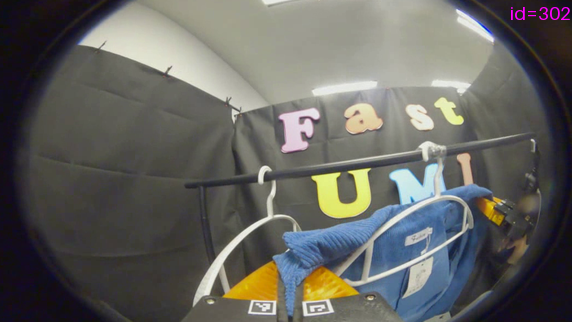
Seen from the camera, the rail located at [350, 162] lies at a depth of 255mm.
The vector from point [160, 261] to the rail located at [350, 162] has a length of 913mm.
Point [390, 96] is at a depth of 1002mm.
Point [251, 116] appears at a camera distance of 1337mm.
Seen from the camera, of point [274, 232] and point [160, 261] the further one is point [274, 232].
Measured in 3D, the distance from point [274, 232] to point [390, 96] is 1256mm.
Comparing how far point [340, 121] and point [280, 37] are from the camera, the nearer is point [340, 121].
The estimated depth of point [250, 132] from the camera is 1273mm.
